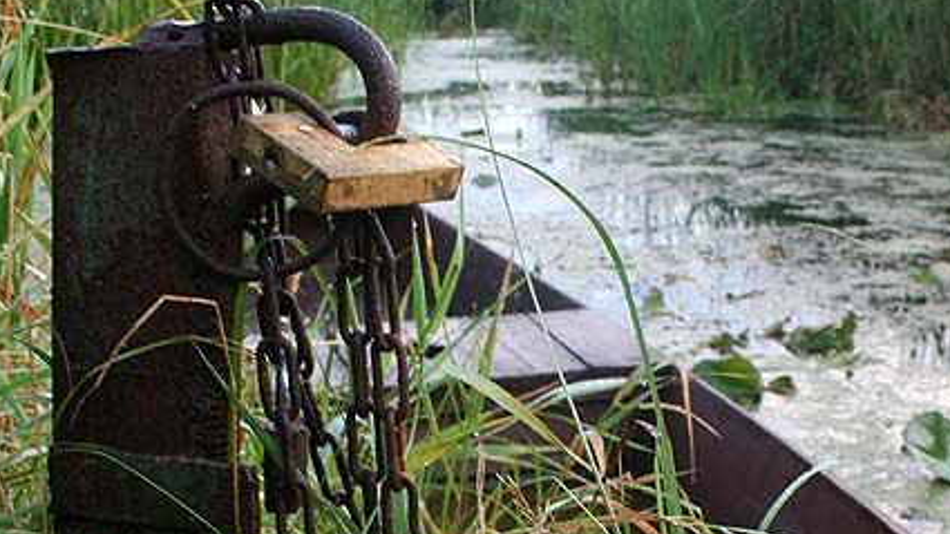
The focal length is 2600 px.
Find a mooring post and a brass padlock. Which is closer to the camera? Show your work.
Mooring post: at (141, 432), depth ≈ 95.2 cm
Brass padlock: at (343, 166), depth ≈ 82.4 cm
Comparison: 82.4 < 95.2
Answer: brass padlock
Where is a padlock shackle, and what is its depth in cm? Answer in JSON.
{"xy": [331, 39], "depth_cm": 89.7}
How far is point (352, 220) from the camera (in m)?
0.837
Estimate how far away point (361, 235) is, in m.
0.836
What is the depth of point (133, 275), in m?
0.939
